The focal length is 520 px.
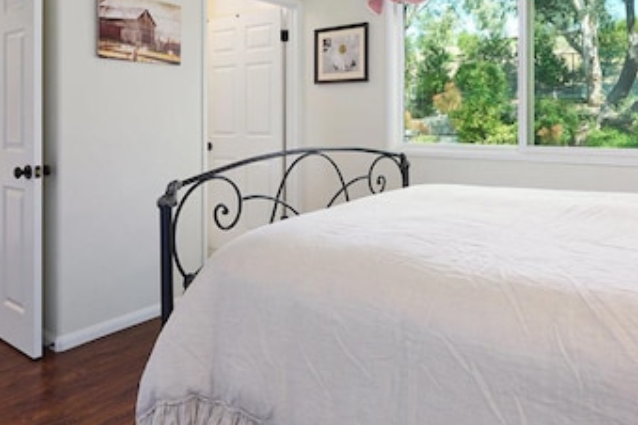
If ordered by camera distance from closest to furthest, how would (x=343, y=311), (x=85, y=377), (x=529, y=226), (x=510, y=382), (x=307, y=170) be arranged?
(x=510, y=382)
(x=343, y=311)
(x=529, y=226)
(x=85, y=377)
(x=307, y=170)

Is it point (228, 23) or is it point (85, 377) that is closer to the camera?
point (85, 377)

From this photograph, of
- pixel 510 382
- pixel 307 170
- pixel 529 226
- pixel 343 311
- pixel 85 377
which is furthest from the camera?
pixel 307 170

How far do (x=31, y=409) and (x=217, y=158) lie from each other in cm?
236

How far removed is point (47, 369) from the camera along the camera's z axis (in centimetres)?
252

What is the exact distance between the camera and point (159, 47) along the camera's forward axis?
2.91m

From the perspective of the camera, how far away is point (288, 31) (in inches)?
148

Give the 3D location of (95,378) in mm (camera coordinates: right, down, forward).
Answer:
(-975, 706, 2432)

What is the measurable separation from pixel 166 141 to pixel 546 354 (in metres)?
2.59

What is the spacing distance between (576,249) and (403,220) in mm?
469

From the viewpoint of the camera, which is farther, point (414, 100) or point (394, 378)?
point (414, 100)

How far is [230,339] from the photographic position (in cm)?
134

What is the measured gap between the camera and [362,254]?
121 centimetres

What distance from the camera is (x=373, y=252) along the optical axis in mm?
1211

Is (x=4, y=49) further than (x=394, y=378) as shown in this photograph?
Yes

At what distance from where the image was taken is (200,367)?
1396 millimetres

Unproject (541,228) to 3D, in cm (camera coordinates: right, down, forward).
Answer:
(62, 4, 144)

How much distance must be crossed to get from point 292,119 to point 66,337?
2.01 meters

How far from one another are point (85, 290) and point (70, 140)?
78cm

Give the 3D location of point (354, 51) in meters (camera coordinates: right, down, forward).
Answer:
(0.25, -1.14, 3.52)

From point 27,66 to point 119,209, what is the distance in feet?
2.82

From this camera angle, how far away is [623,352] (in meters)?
0.84

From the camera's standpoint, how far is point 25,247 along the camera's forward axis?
2.59m
